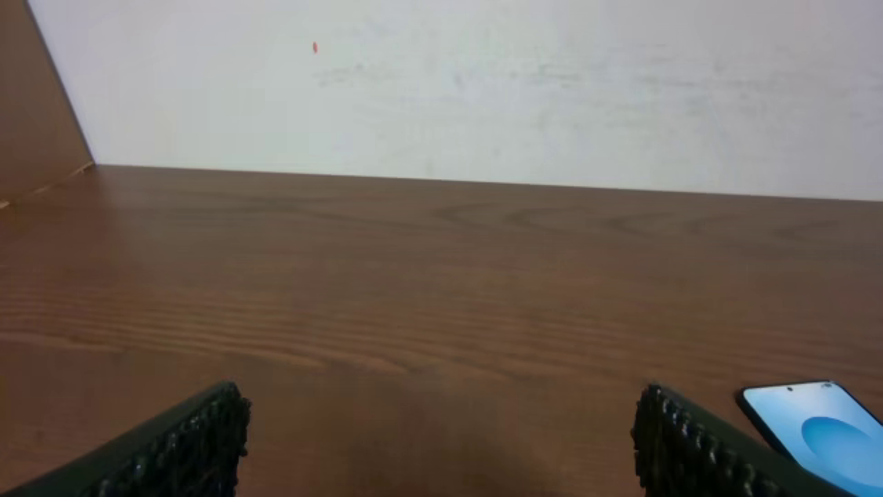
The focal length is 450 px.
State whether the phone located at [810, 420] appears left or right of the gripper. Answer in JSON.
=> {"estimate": "right"}
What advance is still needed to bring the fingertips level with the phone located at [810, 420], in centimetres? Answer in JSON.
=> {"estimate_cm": 13.5}
